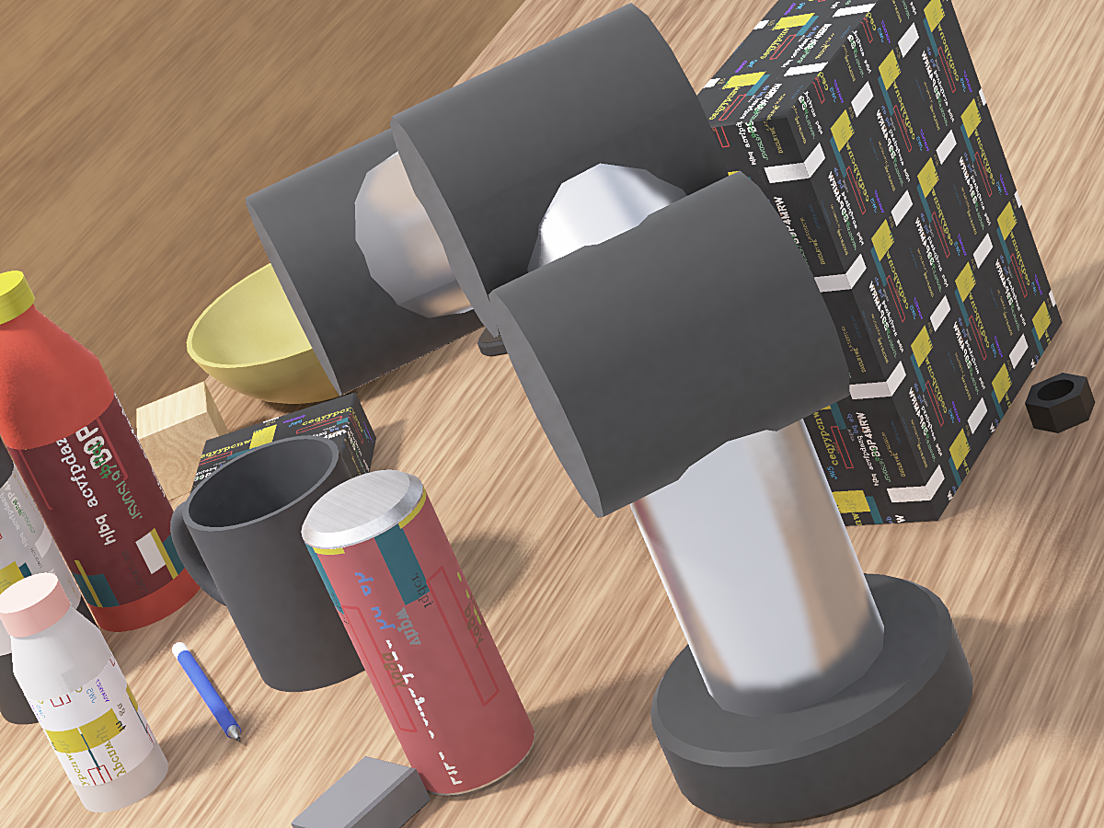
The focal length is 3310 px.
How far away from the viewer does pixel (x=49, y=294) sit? 2.18 metres
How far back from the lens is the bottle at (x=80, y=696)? 1.45 metres
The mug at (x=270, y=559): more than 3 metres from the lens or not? nope
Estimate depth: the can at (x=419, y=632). 1.33 metres
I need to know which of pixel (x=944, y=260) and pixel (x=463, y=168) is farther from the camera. pixel (x=944, y=260)
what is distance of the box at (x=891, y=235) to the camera 1.41 metres
